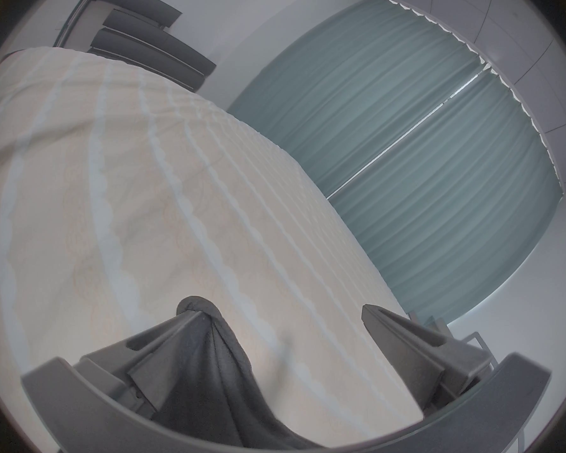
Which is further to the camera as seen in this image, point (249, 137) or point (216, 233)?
point (249, 137)

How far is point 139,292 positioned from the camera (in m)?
0.074

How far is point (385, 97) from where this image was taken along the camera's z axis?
1.026 metres

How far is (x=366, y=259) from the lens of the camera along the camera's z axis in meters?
0.806

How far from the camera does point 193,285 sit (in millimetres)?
105

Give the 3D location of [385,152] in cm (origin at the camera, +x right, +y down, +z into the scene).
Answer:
(81.2, -59.6, 111.1)

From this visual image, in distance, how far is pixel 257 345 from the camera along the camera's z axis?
0.108 m

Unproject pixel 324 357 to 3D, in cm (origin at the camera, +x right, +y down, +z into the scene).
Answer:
(4.4, 14.1, 14.4)

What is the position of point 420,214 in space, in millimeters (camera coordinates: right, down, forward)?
(1080, -96, 1051)

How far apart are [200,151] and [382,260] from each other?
4.692 ft

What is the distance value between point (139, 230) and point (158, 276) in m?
0.037

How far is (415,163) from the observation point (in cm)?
102.2

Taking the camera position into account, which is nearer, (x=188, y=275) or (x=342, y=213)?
(x=188, y=275)

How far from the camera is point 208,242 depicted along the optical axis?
5.50 inches

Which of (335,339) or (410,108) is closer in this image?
(335,339)

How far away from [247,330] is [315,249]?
0.741 ft

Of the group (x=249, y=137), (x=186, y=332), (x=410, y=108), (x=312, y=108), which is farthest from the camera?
(x=312, y=108)

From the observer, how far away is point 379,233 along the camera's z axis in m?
1.210

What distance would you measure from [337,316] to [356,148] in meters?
1.358

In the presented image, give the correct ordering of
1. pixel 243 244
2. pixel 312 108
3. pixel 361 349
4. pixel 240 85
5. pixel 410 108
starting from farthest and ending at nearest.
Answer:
1. pixel 240 85
2. pixel 312 108
3. pixel 410 108
4. pixel 361 349
5. pixel 243 244

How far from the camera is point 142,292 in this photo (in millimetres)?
75

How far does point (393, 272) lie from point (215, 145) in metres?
1.487

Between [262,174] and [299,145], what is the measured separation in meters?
1.242
